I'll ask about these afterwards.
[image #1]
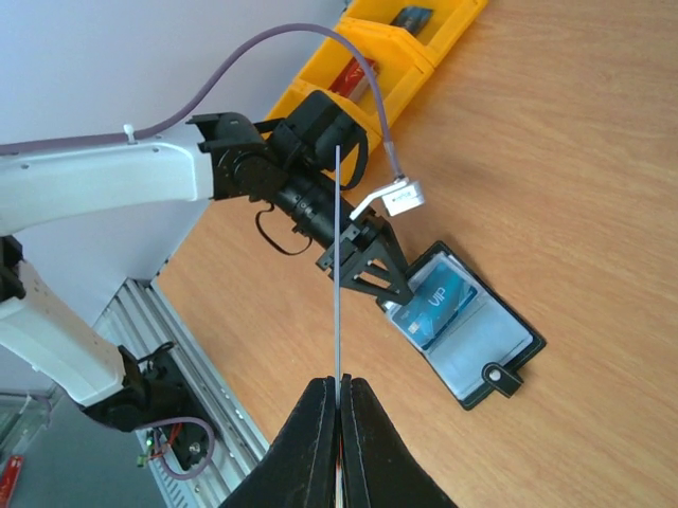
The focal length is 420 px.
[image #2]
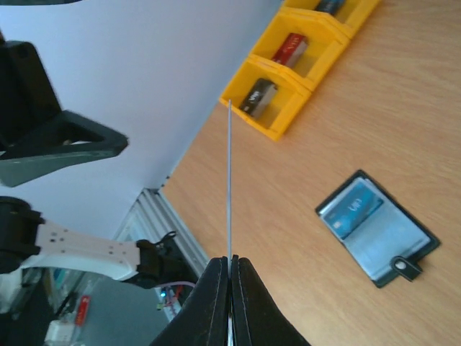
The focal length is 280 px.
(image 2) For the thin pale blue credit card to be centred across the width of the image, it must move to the left.
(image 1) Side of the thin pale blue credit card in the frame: right.
